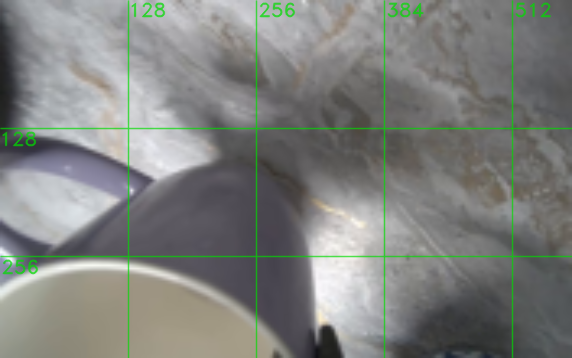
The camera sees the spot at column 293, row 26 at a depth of 5.7 inches.
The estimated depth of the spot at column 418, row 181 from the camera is 5.9 inches.
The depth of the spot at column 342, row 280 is 6.8 inches.
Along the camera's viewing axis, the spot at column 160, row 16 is 6.2 inches out.
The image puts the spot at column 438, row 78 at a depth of 5.4 inches.
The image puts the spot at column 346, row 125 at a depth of 6.0 inches.
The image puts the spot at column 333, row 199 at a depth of 6.4 inches.
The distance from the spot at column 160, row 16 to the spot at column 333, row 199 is 4.9 inches.
